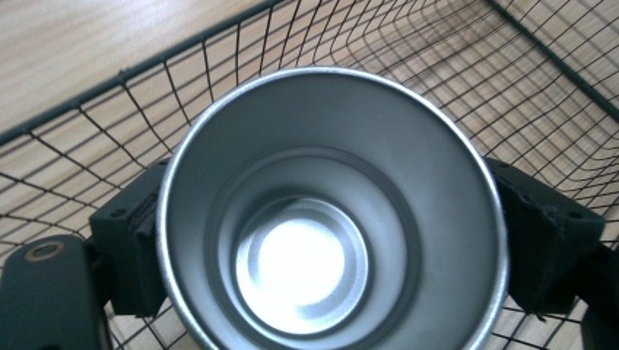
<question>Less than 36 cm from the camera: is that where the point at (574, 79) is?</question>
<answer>Yes</answer>
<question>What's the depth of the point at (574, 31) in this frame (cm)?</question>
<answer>About 23 cm.</answer>
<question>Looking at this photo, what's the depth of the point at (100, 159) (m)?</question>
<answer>About 0.15 m from the camera.</answer>
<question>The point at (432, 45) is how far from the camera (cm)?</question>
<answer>That's 21 cm.</answer>
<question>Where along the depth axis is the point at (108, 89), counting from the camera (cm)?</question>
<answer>It's roughly 9 cm from the lens.</answer>
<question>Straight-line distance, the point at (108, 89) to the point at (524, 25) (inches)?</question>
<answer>Around 10 in, point to point.</answer>
